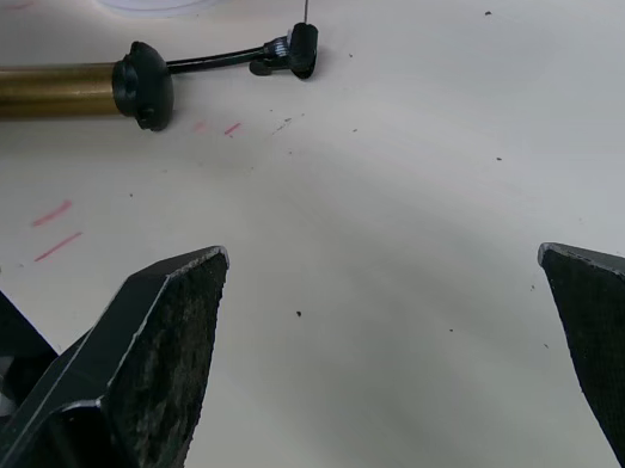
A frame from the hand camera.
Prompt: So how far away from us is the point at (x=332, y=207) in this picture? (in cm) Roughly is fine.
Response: 22 cm

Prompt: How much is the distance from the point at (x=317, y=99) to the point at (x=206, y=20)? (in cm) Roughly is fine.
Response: 12 cm

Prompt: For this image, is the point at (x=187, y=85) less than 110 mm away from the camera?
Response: no

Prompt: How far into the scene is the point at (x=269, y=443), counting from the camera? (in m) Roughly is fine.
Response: 0.15 m

